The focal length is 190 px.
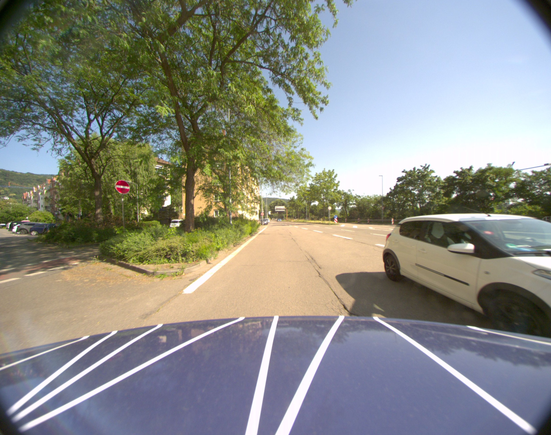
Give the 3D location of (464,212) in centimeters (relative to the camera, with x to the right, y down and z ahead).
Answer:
(2479, -97, 2558)

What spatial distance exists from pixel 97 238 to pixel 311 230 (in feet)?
59.7

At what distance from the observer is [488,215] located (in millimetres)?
24134

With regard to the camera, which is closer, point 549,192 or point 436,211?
point 549,192

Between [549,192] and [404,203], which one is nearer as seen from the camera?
[549,192]

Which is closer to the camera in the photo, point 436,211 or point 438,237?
point 438,237

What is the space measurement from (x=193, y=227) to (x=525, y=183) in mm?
30973

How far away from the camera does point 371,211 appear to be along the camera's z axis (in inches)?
2064

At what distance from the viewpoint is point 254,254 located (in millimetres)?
8932

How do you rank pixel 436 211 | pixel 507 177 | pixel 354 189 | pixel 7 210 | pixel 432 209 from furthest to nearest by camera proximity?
1. pixel 7 210
2. pixel 354 189
3. pixel 436 211
4. pixel 432 209
5. pixel 507 177

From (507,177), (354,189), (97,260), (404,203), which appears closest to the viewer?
(97,260)

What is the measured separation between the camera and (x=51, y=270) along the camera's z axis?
6584 mm

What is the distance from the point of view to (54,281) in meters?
5.36

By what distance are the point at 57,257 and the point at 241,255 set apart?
8258 millimetres

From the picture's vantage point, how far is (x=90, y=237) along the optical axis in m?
11.0

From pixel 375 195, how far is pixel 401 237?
54523mm

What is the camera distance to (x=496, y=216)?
22304mm

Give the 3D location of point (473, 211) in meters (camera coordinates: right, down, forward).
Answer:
(24.95, -1.05, 24.54)

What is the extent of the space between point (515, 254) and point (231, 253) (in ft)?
29.0

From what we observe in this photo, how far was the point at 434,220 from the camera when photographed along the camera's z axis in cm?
2992

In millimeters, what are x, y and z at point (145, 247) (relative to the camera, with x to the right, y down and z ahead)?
(-4532, 949, 6664)

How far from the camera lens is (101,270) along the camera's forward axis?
639 cm

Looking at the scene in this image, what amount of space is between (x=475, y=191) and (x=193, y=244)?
33.3 metres
